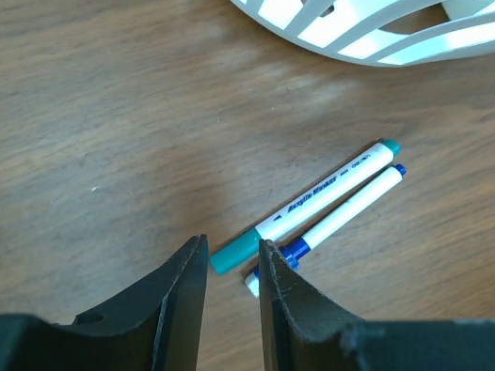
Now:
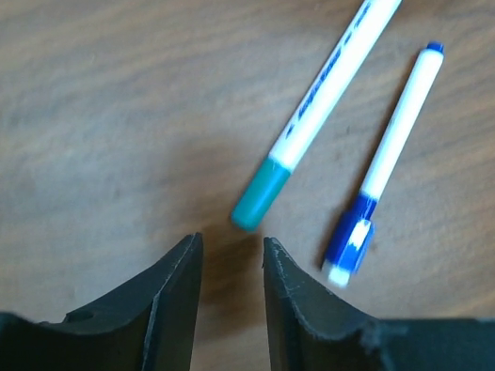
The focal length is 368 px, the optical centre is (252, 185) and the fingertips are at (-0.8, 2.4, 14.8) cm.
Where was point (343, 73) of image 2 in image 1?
[334, 191]
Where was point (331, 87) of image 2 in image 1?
[323, 197]
